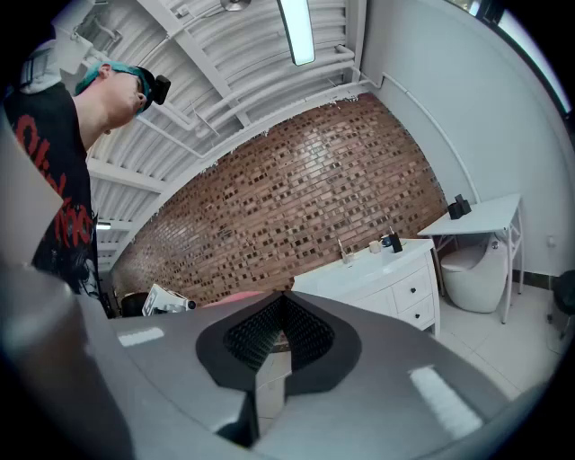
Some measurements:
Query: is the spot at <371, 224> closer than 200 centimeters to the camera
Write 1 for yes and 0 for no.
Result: 1
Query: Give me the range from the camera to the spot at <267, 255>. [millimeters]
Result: 1374 millimeters.
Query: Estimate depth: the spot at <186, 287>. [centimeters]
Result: 163.5 centimeters.
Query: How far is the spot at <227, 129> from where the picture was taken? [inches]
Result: 65.0 inches.
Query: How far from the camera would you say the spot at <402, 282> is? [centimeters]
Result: 66.1 centimeters.
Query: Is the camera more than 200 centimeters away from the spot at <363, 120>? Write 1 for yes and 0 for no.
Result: 0
